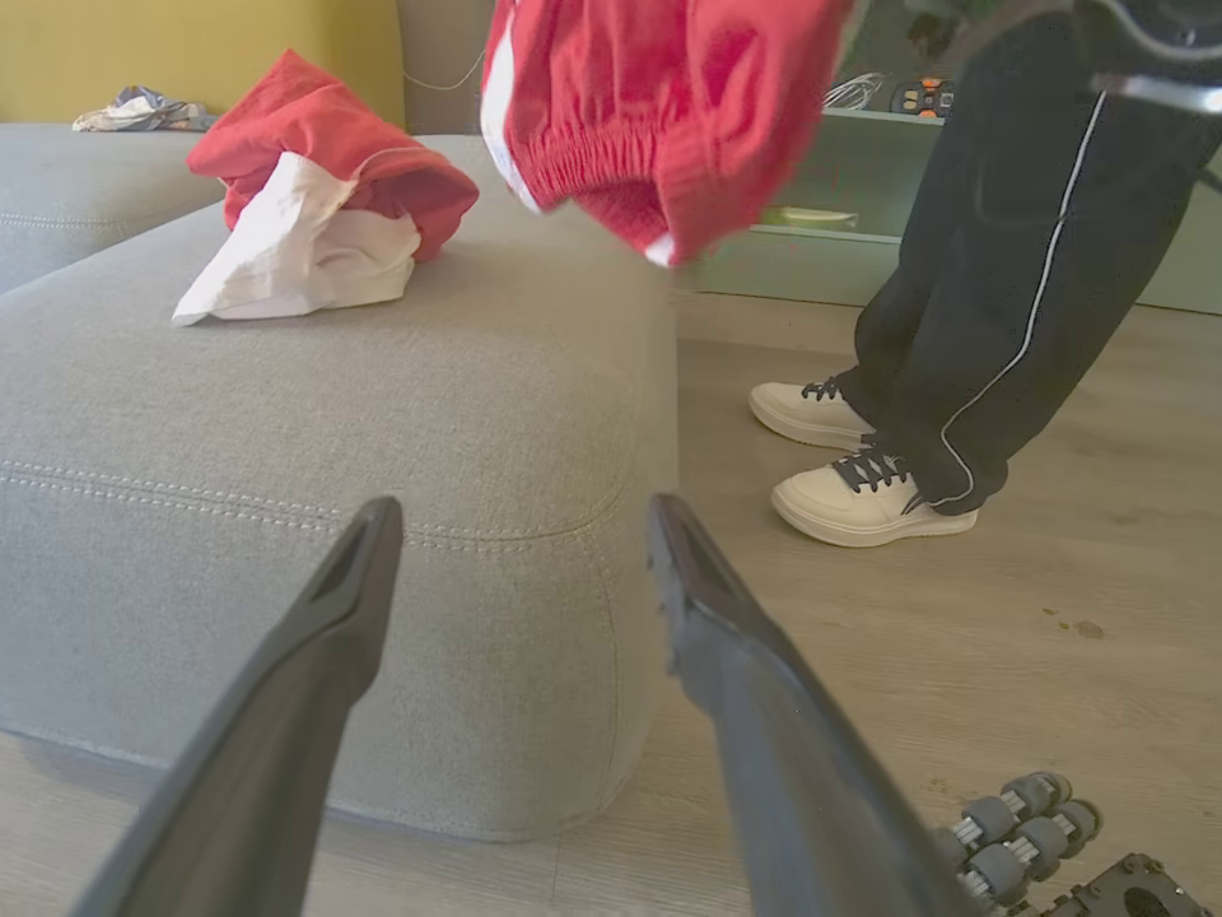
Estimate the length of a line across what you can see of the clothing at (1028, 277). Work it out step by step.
True size: about 24.4 cm
Endpoints: (910, 217), (1118, 323)
Size in pixels = sqrt((1118 - 910)^2 + (323 - 217)^2) = 233 px
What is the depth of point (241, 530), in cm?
30.8
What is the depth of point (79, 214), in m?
0.719
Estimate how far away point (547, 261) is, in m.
0.524
